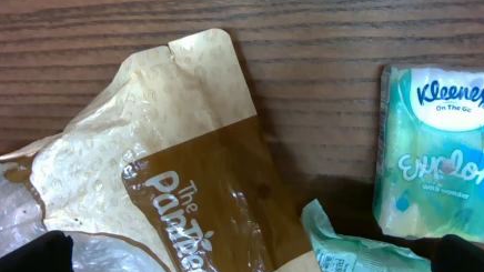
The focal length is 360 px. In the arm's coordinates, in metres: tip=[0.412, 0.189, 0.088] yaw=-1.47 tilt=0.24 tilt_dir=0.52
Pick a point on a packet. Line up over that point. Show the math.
Packet: pixel (449, 109)
Going straight down, the gripper lands at: (278, 160)
Gap right in the picture ≈ 0.070 m
Gap up in the picture ≈ 0.028 m
Picture right, in the arm's axes = (cos(yaw), sin(yaw)) = (cos(-1.47), sin(-1.47)) = (0.101, -0.995)
Picture up, in the arm's axes = (-sin(yaw), cos(yaw)) = (0.995, 0.101)
Move = gap right * picture right + gap up * picture up = 0.070 * (0.101, -0.995) + 0.028 * (0.995, 0.101) = (0.035, -0.067) m
New position = tip + move = (0.412, 0.189) + (0.035, -0.067) = (0.447, 0.122) m
Distance to move = sqrt(0.035^2 + (-0.067)^2) = 0.076 m
Lined up already (within 0.02 m)? 0.076 >= 0.02, so no
